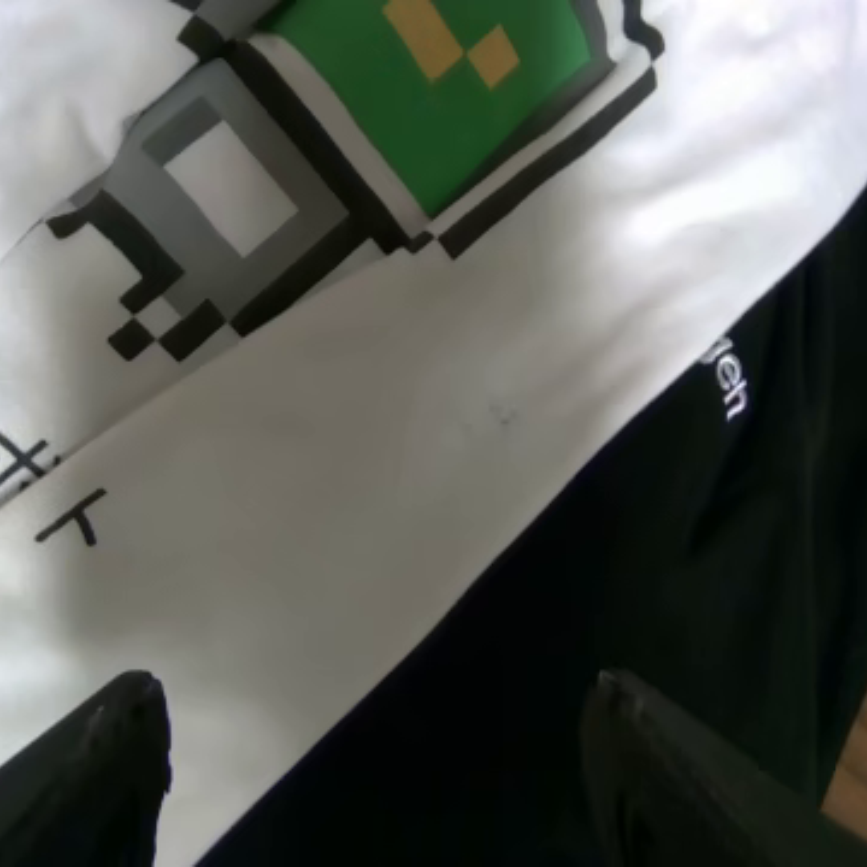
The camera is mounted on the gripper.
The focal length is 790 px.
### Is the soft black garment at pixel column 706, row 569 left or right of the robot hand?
Right, I think.

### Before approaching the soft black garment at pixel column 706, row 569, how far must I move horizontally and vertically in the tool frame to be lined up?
The gripper should go 0.076 m right and 0.035 m down.

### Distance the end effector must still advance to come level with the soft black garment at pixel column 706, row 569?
The soft black garment at pixel column 706, row 569: 0.077 m.

